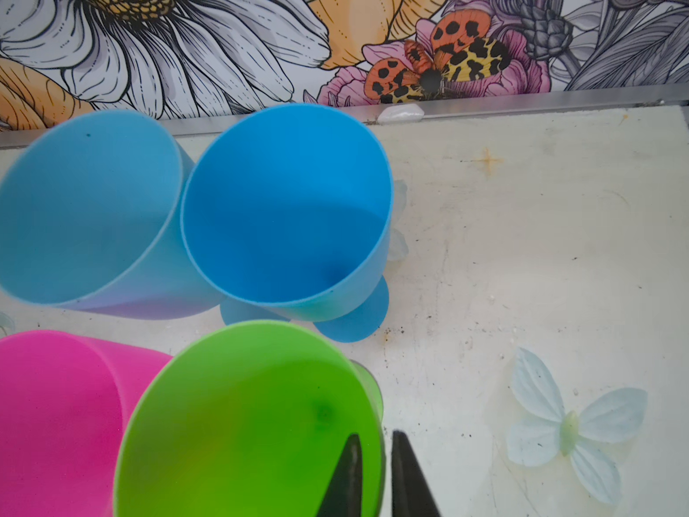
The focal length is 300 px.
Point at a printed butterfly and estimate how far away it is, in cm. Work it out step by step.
Position in the image: (470, 58)
Opposite edges: (365, 82), (488, 38)
Apparent span = √((488 - 365)² + (82 - 38)²) = 131 px
Real span ≈ 12.7 cm
Depth = focal length × real span / apparent span = 300 × 12.7 / 131 = 29.1 cm
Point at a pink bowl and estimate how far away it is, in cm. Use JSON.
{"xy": [53, 388], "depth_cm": 13.2}
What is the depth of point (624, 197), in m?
0.283
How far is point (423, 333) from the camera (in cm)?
26.1
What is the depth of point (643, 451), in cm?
22.7
